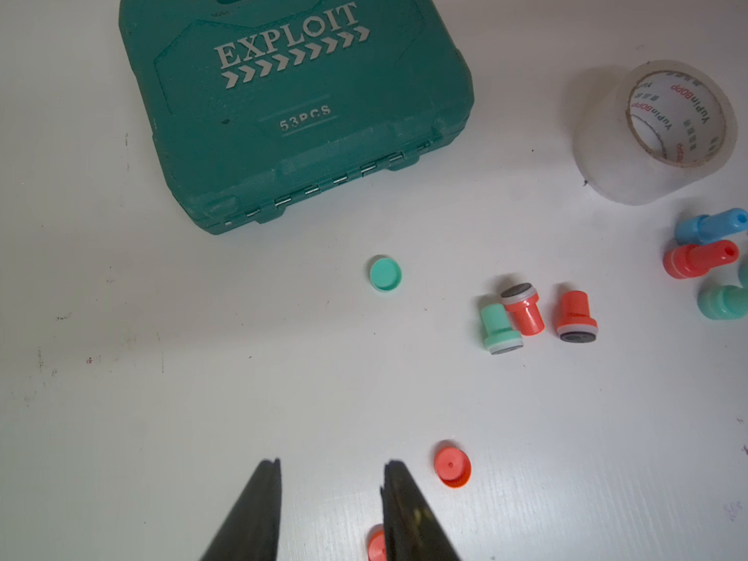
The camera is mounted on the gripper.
If the tape roll seen at [657, 137] were pushed toward the right edge of the photo, would it get horizontally farther from the orange cap seen at [450, 463]? -> Yes.
Would pushing the orange cap seen at [450, 463] toward the gripper mean moving it rightward in the camera's view? -> No.
